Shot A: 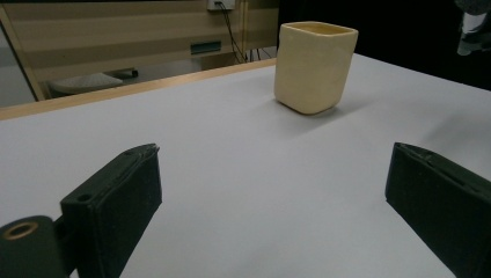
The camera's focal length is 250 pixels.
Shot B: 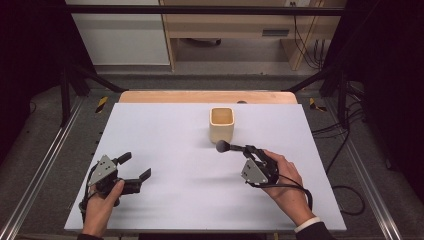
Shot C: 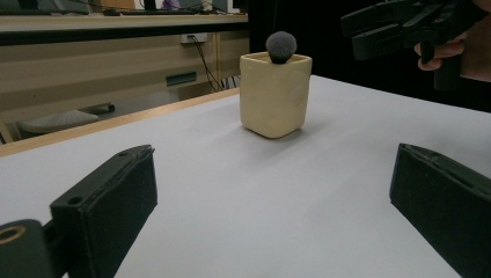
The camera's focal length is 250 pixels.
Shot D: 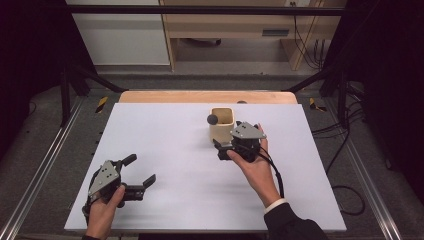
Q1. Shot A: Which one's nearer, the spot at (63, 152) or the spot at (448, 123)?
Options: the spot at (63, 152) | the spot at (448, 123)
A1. the spot at (63, 152)

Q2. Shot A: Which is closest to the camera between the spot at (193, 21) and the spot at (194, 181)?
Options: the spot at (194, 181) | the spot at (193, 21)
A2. the spot at (194, 181)

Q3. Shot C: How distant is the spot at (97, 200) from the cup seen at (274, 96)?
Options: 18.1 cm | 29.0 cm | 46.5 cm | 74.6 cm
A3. 29.0 cm

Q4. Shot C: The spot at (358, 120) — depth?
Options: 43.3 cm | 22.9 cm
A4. 43.3 cm

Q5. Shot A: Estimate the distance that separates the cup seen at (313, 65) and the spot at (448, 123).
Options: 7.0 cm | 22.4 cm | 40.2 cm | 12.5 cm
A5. 22.4 cm

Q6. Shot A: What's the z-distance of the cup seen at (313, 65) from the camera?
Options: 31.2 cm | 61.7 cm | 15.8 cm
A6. 31.2 cm

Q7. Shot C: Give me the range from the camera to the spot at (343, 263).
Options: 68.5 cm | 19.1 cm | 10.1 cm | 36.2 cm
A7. 19.1 cm

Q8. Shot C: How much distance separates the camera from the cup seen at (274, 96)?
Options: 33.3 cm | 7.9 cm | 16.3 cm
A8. 33.3 cm

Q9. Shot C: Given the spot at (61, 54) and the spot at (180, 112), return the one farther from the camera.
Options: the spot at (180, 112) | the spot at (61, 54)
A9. the spot at (61, 54)

